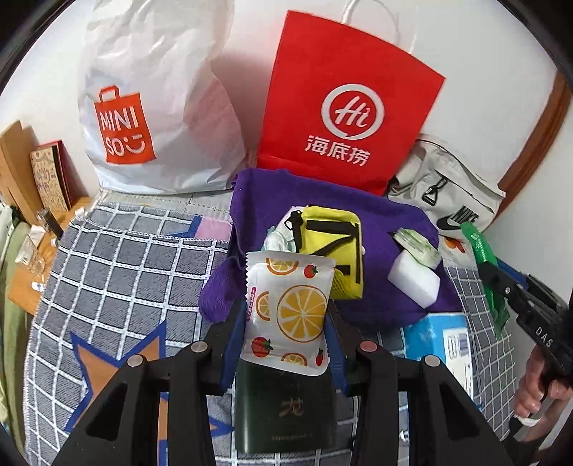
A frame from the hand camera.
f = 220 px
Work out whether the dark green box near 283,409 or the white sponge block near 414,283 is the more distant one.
white sponge block
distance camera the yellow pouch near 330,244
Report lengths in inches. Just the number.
9.3
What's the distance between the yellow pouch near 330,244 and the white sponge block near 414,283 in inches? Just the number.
5.8
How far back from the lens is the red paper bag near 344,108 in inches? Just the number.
9.4
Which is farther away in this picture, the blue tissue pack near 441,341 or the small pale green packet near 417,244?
small pale green packet
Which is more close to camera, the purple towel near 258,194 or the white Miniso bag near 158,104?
white Miniso bag
